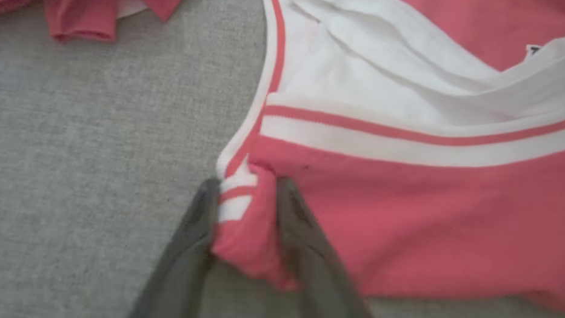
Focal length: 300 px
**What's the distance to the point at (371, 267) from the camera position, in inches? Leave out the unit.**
3.9

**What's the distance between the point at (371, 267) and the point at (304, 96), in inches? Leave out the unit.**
2.5

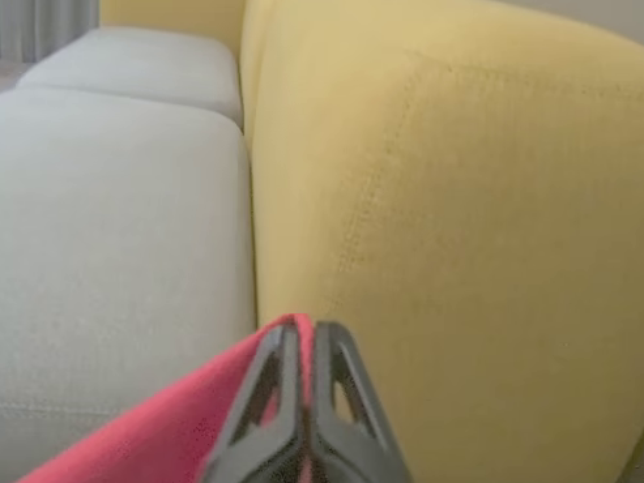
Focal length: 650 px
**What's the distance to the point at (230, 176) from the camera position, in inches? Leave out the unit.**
44.2

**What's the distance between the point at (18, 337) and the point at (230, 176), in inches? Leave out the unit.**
23.7

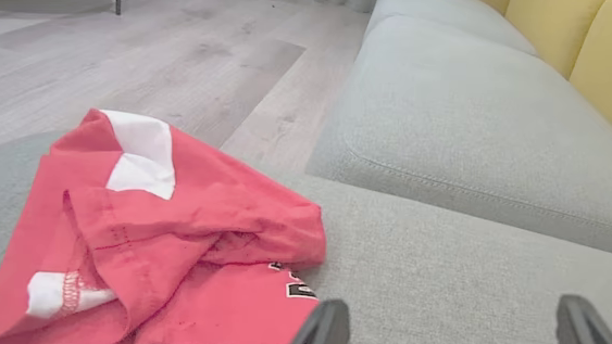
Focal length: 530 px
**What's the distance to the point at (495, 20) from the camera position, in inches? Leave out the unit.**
82.7

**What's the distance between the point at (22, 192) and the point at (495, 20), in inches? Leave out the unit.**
80.2

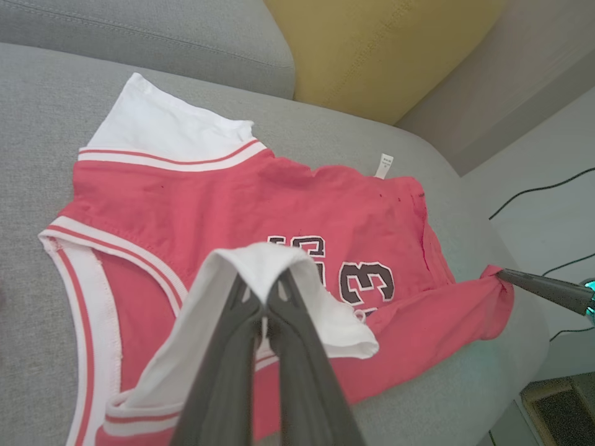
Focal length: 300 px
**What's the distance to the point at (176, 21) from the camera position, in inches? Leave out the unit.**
17.6

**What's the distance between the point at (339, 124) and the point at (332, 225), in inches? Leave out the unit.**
9.5

